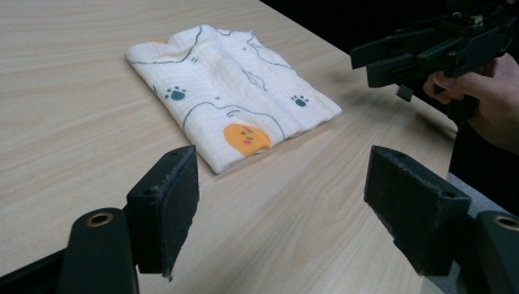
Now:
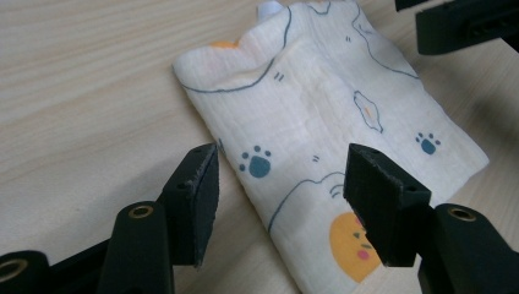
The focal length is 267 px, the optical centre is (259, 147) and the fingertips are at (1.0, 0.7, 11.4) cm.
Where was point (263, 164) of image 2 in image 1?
[180, 94]
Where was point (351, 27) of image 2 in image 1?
[247, 43]
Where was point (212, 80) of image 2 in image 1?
[150, 57]
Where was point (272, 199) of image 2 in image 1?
[184, 109]
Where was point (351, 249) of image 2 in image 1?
[239, 138]
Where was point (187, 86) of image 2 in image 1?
[134, 61]
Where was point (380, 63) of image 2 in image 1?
[266, 61]
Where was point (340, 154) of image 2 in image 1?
[234, 97]
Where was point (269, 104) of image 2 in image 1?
[188, 71]
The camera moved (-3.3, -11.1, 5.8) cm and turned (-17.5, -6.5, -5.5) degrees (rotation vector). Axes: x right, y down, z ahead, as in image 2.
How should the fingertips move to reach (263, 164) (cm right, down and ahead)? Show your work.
Same point in image 1: (180, 94)
Lens distortion: small
Corrected for the turn = (180, 94) rotated by (17.5, 6.5, 5.5) degrees = (215, -3)
Parallax in y = -3 - 164 = -167 px
Pixels from centre = -3 - 147 = -150 px
Depth = (focal length · move down - pixels from centre · move ahead) / parallax = (267 · (-11.1) - (-150) · 5.8) / (-167) = (-2963.7 - (-870)) / (-167) = -2093.7 / (-167) = 12.5 cm
Right of the camera = (x - centre x) · depth / focal length = (263 - 259) · 12.5 / 267 = 0.2 cm
Down from the camera = (y - centre y) · depth / focal length = (164 - 147) · 12.5 / 267 = 0.8 cm
From the fingertips = (right, down, depth) - fingertips = (0.2, 0.8, 12.5) - (1.0, 0.7, 11.4) = (-0.8, 0.1, 1.1) cm
Would closing now pinch that exact spot? maybe
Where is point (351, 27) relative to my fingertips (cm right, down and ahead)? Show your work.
Same point in image 1: (247, 43)
Lens distortion: small
Corrected for the turn = (247, 43) rotated by (17.5, 6.5, 5.5) degrees = (295, -67)
Parallax in y = -67 - 27 = -94 px
Pixels from centre = -67 - 147 = -214 px
Depth = (focal length · move down - pixels from centre · move ahead) / parallax = (267 · (-11.1) - (-214) · 5.8) / (-94) = (-2963.7 - (-1241.2)) / (-94) = -1722.5 / (-94) = 18.3 cm
Right of the camera = (x - centre x) · depth / focal length = (351 - 259) · 18.3 / 267 = 6.3 cm
Down from the camera = (y - centre y) · depth / focal length = (27 - 147) · 18.3 / 267 = -8.2 cm
From the fingertips = (right, down, depth) - fingertips = (6.3, -8.2, 18.3) - (1.0, 0.7, 11.4) = (5.3, -8.9, 6.9) cm
Would closing now pinch that exact spot? no
